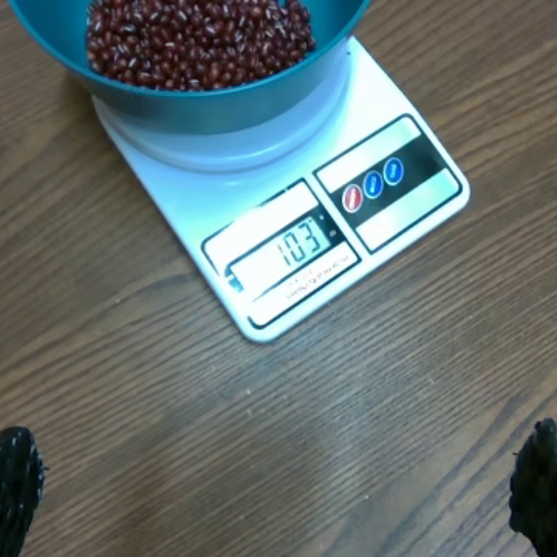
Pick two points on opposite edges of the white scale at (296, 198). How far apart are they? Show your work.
Physical size ≈ 15.0 cm
Edge pixels: (172, 227), (390, 80)
Size in the image = √((390 − 172)² + (227 − 80)²) = 263 px
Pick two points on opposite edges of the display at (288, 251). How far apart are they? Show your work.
Physical size ≈ 5.2 cm
Edge pixels: (241, 283), (322, 229)
Size in the image = √((322 − 241)² + (283 − 229)²) = 97 px
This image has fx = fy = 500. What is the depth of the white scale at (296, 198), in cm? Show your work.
Distance from the camera = focal length × physical size ÷ size in the image = 500 × 15.0 ÷ 263 = 28.5 cm
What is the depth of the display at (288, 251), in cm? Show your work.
Distance from the camera = focal length × physical size ÷ size in the image = 500 × 5.2 ÷ 97 = 26.8 cm
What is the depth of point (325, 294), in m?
0.265
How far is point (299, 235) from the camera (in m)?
0.268
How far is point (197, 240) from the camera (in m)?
0.264
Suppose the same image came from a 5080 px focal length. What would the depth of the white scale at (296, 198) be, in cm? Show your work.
Distance from the camera = focal length × physical size ÷ size in the image = 5080 × 15.0 ÷ 263 = 289.7 cm
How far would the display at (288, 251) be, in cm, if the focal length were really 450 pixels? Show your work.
Distance from the camera = focal length × physical size ÷ size in the image = 450 × 5.2 ÷ 97 = 24.1 cm
